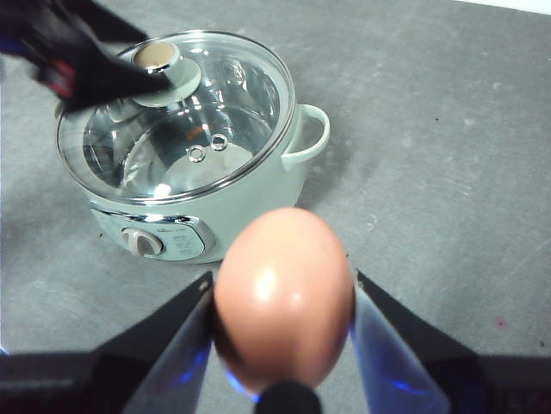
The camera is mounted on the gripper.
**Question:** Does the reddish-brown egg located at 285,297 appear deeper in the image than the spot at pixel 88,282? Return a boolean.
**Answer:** False

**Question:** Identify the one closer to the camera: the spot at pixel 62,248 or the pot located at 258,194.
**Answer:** Comparing how far the spot at pixel 62,248 and the pot located at 258,194 are from the camera, the nearer is the pot located at 258,194.

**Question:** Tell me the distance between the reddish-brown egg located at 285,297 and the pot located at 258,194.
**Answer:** The real-world distance between the reddish-brown egg located at 285,297 and the pot located at 258,194 is approximately 10.4 inches.

